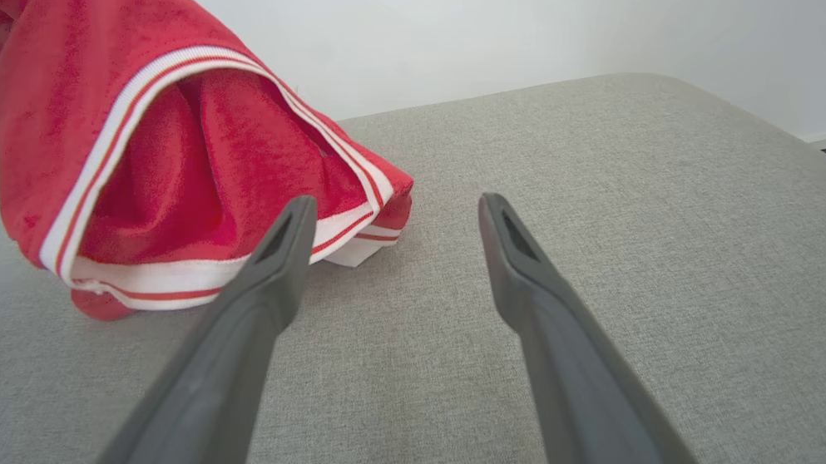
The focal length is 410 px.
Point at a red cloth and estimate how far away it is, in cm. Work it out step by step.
Location: (165, 145)
Edge pixels: (41, 266), (232, 33)
Apparent span = sqrt((232 - 41)^2 + (266 - 33)^2) = 301 px
Actual span: about 13.3 cm
Distance = focal length * actual span / apparent span = 410 * 13.3 / 301 = 18.1 cm
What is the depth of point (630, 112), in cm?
39.6
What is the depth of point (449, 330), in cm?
22.2
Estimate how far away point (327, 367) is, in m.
0.217
